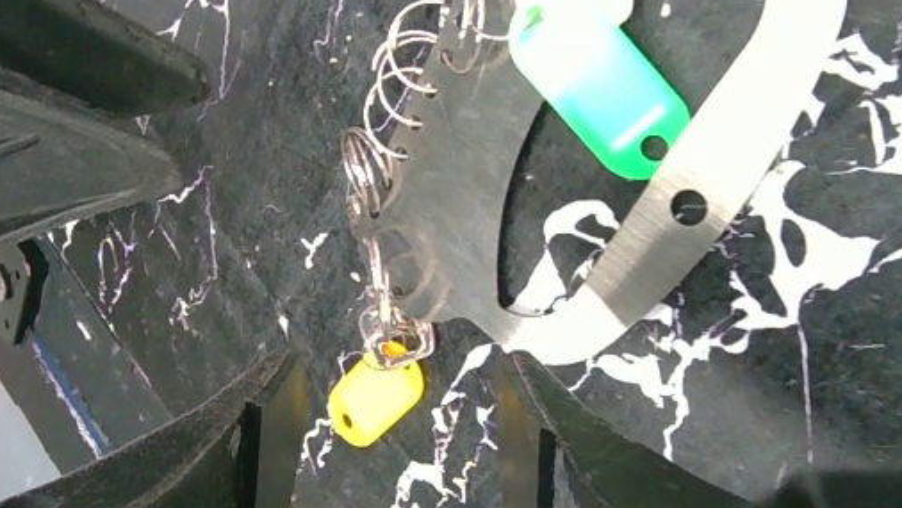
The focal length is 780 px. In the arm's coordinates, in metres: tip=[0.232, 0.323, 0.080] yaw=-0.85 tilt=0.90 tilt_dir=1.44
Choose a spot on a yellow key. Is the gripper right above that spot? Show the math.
Yellow key: pixel (375, 394)
Spot straight below the gripper: (563, 293)
Gap right in the image: about -0.065 m
Gap up in the image: about -0.043 m
Image right, in the arm's axes = (cos(yaw), sin(yaw)) = (cos(-0.85), sin(-0.85)) = (0.660, -0.751)
Image up, in the arm's axes = (-sin(yaw), cos(yaw)) = (0.751, 0.660)
Move = gap right * image right + gap up * image up = -0.065 * (0.660, -0.751) + (-0.043) * (0.751, 0.660) = (-0.075, 0.020) m
Goal = tip + move = (0.232, 0.323) + (-0.075, 0.020) = (0.157, 0.343) m
Length of the move = sqrt((-0.075)^2 + 0.020^2) = 0.078 m
Lined up (within 0.02 m)? 0.078 >= 0.02, so no
